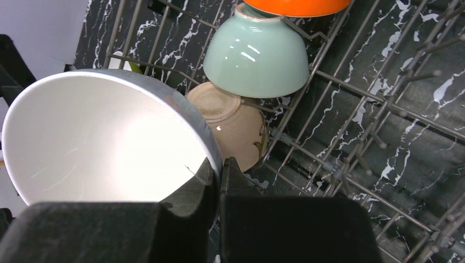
Width of the mint green bowl located at (255,61) please. Tell me briefly.
=> About 10.8 cm across.
Depth of the orange bowl located at (310,10) from the viewer? Tell me briefly.
=> The orange bowl located at (310,10) sits about 21.0 cm away.
Depth reading at the mint green bowl located at (255,61)? Tell me briefly.
=> It's roughly 22.4 cm from the lens.
how far away is the tan bowl located at (234,120) from the camera in this shot
Tell me briefly.
=> It's roughly 23.5 cm from the lens.
Please give distance of the orange bowl located at (310,10) from the mint green bowl located at (255,61). Tell me briefly.
=> Roughly 6.5 cm in a straight line.
